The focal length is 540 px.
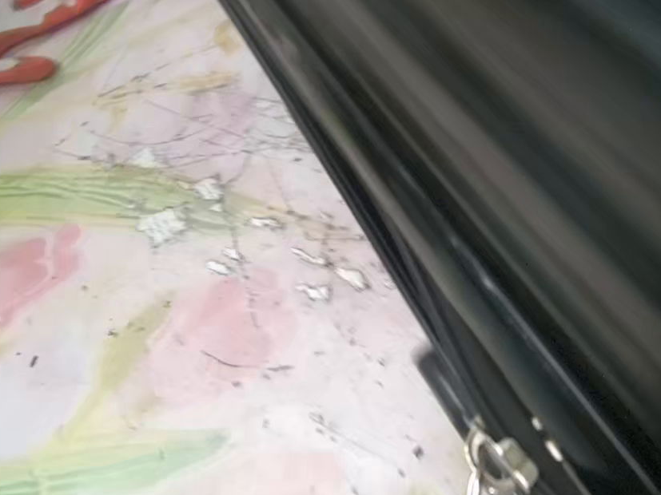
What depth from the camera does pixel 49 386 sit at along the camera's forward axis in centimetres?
29.3

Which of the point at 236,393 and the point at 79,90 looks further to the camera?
the point at 79,90

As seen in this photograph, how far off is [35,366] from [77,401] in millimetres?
34

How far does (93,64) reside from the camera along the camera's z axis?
0.429 meters

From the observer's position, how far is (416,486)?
207 mm

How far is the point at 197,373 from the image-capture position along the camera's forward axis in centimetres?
26.9

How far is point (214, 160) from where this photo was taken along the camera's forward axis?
34.2 cm

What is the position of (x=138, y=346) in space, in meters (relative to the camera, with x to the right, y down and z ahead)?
(-0.089, 0.046, 0.288)

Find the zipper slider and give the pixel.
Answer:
(504, 466)

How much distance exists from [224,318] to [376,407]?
0.091 meters

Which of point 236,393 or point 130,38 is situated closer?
point 236,393

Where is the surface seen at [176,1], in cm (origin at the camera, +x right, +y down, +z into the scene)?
(-10.5, -16.6, 44.4)

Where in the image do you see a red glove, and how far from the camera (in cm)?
[26,21], 45.7 cm

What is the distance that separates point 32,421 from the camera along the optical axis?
0.285 metres

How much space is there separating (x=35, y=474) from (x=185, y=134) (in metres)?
0.189

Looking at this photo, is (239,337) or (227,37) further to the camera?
(227,37)

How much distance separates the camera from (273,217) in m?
0.305

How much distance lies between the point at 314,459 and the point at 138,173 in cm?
20.4

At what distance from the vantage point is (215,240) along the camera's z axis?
1.015ft
